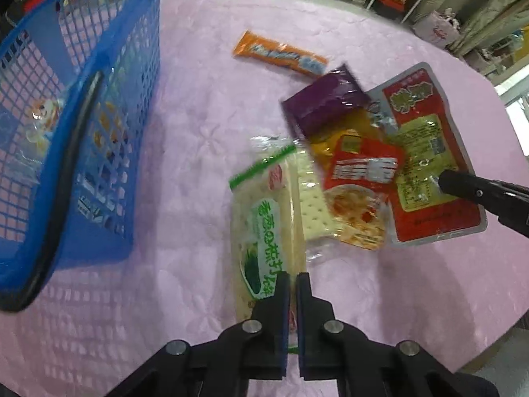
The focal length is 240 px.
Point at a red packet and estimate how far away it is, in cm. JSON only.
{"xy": [361, 174], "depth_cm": 21.3}
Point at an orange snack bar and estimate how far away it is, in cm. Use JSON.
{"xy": [275, 52], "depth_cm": 22.9}
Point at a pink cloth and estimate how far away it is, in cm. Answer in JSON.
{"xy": [451, 296], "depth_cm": 23.1}
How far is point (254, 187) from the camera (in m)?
0.151
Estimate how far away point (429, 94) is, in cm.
15.4
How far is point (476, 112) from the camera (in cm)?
34.9
